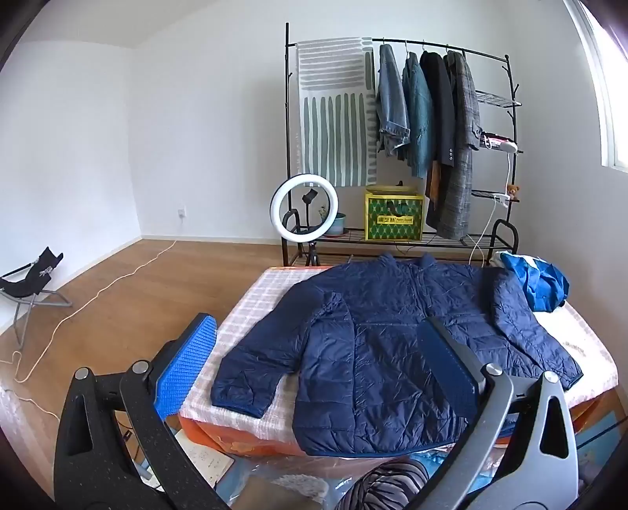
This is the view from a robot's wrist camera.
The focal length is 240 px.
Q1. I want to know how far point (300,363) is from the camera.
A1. 44 centimetres

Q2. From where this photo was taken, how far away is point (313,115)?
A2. 121 centimetres

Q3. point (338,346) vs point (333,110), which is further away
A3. point (333,110)

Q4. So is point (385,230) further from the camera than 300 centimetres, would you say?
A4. nope

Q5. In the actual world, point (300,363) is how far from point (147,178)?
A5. 233 centimetres

